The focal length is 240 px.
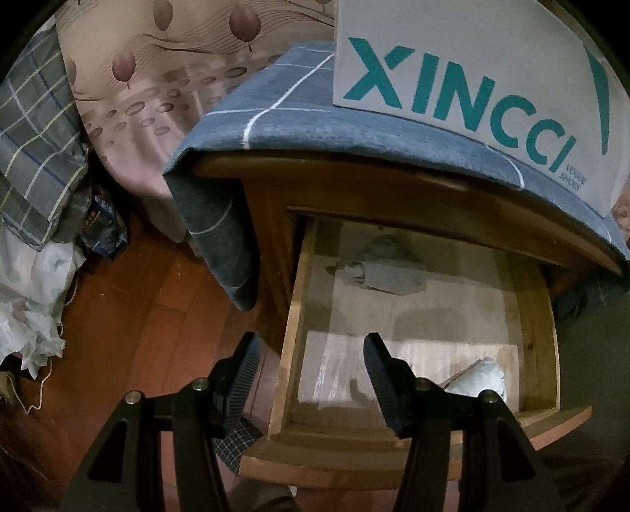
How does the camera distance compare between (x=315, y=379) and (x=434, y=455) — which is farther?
(x=315, y=379)

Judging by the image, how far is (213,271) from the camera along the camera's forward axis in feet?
0.797

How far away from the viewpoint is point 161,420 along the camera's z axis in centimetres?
6.1

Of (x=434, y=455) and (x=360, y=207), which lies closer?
(x=434, y=455)

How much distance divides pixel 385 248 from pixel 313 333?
0.449 feet

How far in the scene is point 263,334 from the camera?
53.3 cm

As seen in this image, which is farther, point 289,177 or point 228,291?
point 228,291

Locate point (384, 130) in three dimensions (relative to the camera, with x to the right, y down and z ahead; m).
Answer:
(0.030, -0.058, 0.084)

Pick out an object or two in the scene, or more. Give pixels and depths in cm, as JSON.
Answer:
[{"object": "open drawer", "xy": [414, 315], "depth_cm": 28.9}, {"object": "nightstand", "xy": [354, 177], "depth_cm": 11.1}]

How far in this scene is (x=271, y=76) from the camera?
144mm

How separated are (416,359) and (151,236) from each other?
2.638 ft

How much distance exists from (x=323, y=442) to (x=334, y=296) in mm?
176

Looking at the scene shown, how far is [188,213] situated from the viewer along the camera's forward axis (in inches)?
5.73

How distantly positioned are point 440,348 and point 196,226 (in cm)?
30.2

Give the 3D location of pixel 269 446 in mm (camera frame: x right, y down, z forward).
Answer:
(-30, 128, 142)

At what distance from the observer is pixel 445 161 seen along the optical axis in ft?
0.265

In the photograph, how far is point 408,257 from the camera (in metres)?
0.284

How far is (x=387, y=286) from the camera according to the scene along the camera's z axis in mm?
283
